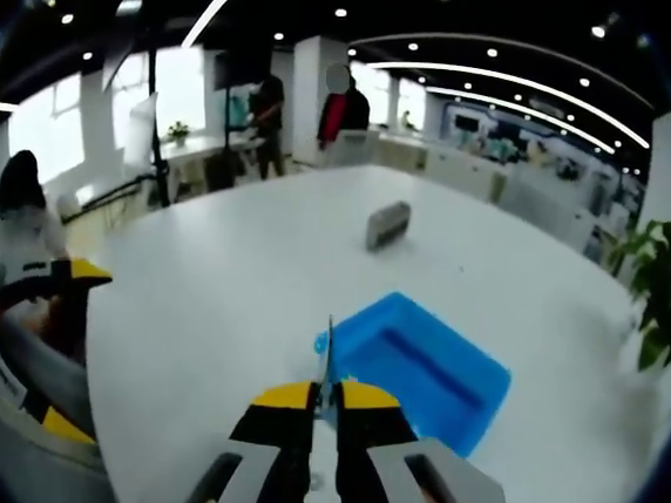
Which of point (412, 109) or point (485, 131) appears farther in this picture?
point (412, 109)

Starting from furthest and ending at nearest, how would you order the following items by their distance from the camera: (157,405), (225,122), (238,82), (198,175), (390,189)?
1. (198,175)
2. (225,122)
3. (238,82)
4. (390,189)
5. (157,405)

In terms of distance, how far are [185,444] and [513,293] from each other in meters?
0.531

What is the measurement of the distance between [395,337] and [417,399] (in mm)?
83

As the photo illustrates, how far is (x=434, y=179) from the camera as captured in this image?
255.0 cm

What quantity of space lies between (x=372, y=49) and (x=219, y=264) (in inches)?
197.70

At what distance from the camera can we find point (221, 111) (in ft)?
5.031

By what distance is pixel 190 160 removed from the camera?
5.442 feet

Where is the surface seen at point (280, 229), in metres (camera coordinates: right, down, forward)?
(-0.115, -0.047, 0.517)

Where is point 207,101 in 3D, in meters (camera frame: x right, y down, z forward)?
(-2.105, -2.545, 3.205)

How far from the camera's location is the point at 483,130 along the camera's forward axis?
412.2 centimetres

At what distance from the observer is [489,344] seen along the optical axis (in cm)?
27.8

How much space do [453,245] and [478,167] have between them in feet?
7.106

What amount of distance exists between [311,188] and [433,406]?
68.9 cm

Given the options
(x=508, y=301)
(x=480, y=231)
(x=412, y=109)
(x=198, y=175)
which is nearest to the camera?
(x=508, y=301)

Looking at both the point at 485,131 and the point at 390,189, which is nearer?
the point at 390,189

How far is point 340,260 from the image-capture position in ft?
1.403

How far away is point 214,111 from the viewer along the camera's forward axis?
3.378 m

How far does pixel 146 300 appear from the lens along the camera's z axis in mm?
298

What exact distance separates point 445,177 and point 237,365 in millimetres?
2715

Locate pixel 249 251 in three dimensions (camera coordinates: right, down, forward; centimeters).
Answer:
(-15.6, 0.0, 43.4)

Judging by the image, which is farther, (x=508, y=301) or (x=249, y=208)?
(x=249, y=208)

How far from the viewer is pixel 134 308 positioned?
27.9 centimetres
